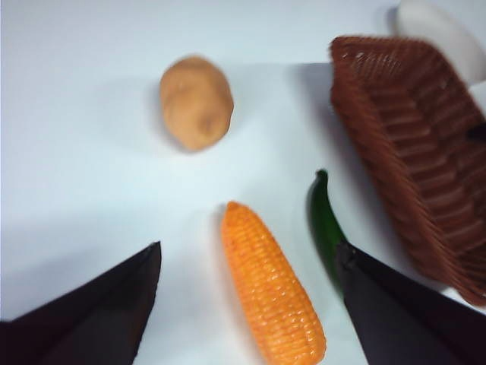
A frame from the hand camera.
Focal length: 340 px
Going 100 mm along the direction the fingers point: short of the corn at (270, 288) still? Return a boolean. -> False
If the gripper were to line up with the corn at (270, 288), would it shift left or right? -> Right.
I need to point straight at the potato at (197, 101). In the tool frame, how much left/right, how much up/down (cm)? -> Left by 4.2 cm; up by 3.5 cm.
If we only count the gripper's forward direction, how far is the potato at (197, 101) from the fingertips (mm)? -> Roughly 173 mm.
